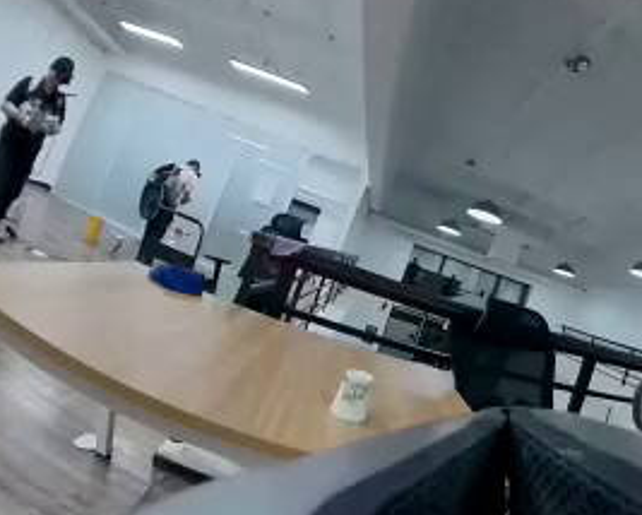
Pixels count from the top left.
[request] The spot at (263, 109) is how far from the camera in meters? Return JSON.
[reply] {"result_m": 6.27}
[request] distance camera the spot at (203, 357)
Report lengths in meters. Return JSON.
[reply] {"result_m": 0.84}
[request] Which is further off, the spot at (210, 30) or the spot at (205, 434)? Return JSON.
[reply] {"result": "spot at (210, 30)"}
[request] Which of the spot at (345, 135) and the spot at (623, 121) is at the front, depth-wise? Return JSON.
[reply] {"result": "spot at (623, 121)"}
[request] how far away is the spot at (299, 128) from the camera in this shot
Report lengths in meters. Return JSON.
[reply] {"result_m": 6.23}
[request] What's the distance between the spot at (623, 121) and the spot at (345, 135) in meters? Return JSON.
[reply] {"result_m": 4.41}
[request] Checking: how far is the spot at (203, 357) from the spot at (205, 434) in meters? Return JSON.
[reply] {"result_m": 0.26}
